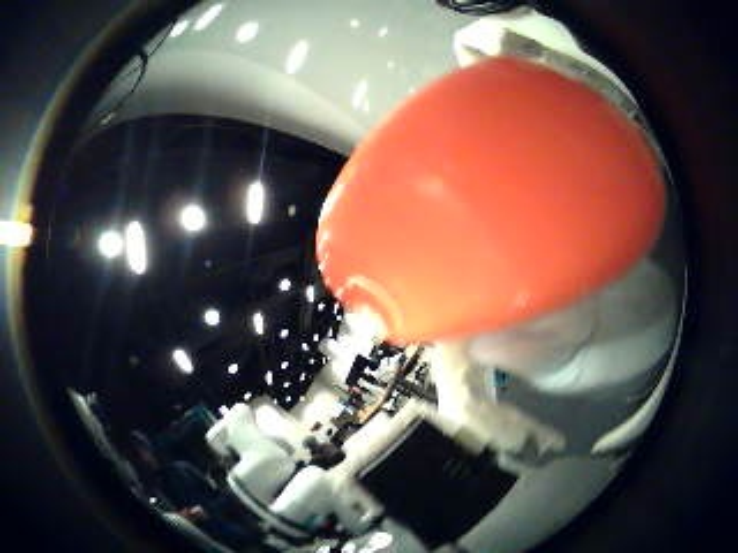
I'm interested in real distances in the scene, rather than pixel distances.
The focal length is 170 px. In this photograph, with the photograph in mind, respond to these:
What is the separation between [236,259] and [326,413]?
7.08m

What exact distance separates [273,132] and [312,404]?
9435mm

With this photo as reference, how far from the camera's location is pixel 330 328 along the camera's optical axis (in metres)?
8.04

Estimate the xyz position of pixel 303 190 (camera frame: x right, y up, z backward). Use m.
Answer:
(-1.476, 1.947, -3.688)

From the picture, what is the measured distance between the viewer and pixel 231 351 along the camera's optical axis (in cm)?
344.3

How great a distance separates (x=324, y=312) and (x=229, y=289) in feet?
13.87

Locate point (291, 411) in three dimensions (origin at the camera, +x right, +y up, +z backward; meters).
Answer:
(-3.391, -6.267, -6.162)

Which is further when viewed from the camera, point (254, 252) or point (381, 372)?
point (254, 252)

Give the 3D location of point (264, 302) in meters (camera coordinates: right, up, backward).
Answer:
(-2.597, -0.753, -3.993)

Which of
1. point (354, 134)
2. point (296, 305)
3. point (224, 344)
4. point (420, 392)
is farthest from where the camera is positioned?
point (296, 305)

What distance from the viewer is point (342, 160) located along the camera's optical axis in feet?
14.02

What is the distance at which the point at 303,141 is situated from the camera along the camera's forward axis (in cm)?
303.6

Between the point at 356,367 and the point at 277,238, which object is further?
the point at 277,238

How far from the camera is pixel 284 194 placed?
3341mm

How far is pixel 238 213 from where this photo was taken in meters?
2.66

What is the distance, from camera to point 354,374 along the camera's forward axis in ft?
6.58

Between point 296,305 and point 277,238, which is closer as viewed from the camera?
point 277,238

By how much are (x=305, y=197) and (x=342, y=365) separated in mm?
7002

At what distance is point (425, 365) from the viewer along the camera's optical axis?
3396 millimetres

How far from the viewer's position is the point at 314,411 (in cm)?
615.4

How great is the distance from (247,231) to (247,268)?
818 millimetres

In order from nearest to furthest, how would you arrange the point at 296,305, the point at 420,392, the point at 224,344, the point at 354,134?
the point at 420,392 → the point at 354,134 → the point at 224,344 → the point at 296,305

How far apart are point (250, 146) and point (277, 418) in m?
7.65
